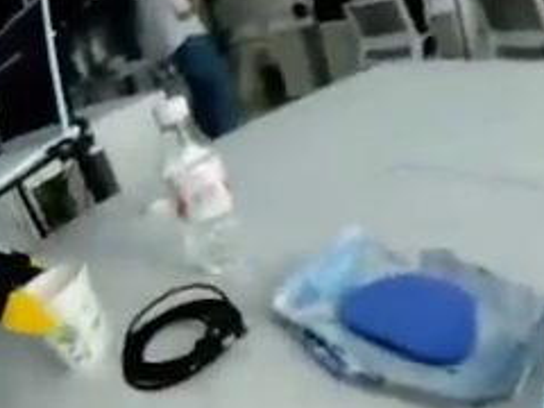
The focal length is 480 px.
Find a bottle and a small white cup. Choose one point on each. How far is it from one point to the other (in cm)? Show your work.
Bottle: at (196, 175), depth ≈ 42.1 cm
Small white cup: at (80, 338), depth ≈ 37.3 cm
Difference across the image ≈ 17.1 cm
Depth difference = 42.1 − 37.3 = 4.8 cm
Distance = √(difference across the image² + depth difference²) = √(17.1² + 4.8²) = 17.8 cm
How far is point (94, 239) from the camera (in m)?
0.667
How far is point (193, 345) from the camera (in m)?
0.384
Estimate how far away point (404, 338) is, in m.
0.314
